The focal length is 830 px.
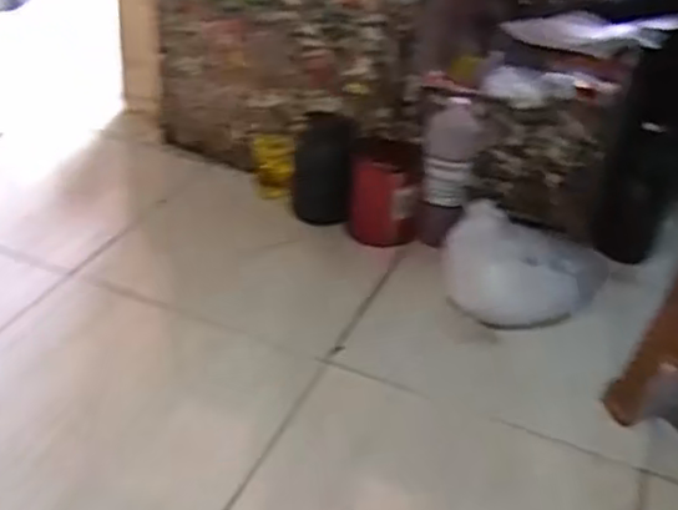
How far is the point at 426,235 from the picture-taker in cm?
131.4

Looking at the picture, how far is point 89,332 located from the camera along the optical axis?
3.702 feet

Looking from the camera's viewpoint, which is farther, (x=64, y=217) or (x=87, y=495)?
(x=64, y=217)

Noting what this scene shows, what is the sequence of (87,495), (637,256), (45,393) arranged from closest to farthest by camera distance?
(87,495)
(45,393)
(637,256)

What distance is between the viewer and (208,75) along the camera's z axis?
1.412 metres

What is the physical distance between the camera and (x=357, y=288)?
123.8cm

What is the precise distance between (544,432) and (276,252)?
1.657 ft

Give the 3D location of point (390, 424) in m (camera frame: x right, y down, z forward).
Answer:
(0.063, 0.206, 1.013)

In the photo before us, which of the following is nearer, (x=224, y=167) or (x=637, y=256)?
(x=637, y=256)

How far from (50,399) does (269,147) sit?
605 millimetres

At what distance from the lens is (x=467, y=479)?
92.9cm

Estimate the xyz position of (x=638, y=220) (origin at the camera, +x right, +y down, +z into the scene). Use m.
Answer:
(0.481, -0.056, 1.335)

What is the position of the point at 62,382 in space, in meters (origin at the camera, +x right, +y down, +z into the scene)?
(-0.343, 0.158, 1.033)

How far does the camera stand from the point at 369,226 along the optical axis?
1.305m

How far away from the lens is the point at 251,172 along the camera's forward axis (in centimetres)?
145.0

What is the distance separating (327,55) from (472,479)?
2.283 feet

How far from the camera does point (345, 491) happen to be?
91.7 cm

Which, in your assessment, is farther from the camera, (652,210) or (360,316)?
(652,210)

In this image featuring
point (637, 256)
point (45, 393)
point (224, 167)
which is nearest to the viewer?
point (45, 393)

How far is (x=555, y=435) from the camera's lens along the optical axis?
1025 mm

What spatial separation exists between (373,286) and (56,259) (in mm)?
486

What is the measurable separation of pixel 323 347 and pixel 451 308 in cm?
18.9

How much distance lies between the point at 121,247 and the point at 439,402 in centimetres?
56.2
